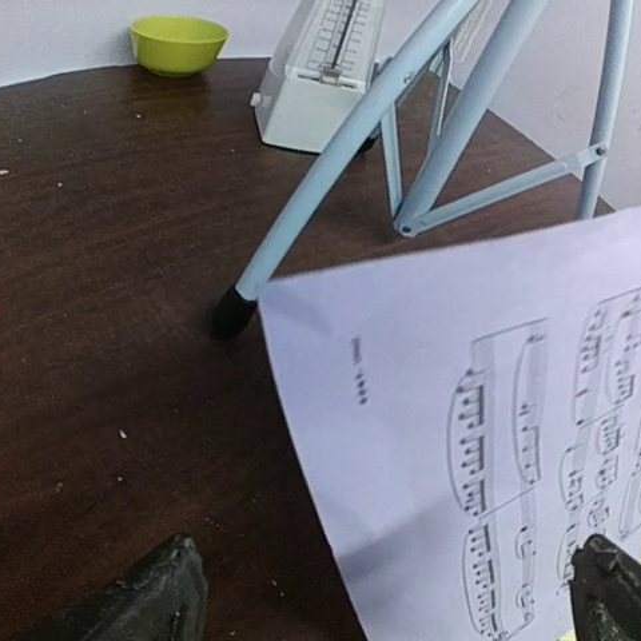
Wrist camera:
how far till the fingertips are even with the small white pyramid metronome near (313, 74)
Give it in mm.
342 millimetres forward.
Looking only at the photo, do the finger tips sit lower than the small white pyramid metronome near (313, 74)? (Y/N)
Y.
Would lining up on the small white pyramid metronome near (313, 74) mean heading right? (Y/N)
N
